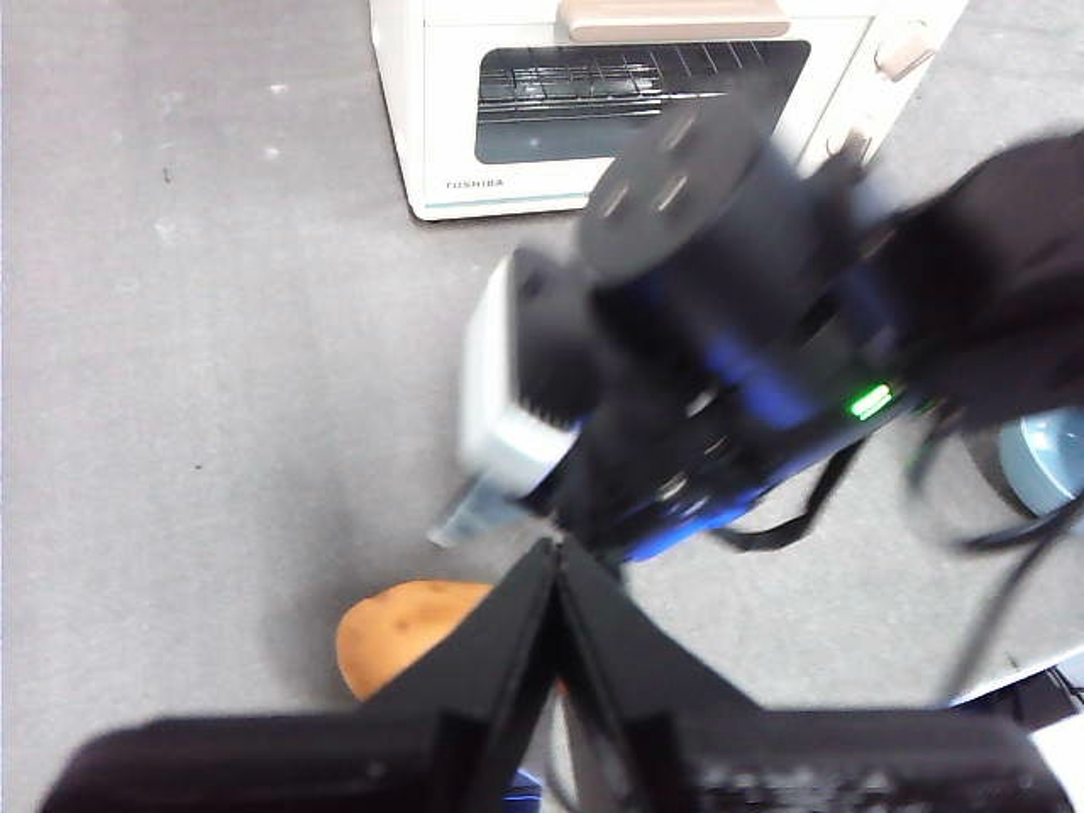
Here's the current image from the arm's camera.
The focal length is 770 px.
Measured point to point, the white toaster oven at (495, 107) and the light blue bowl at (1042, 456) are 41 centimeters apart.
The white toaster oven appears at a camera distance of 48 centimeters.
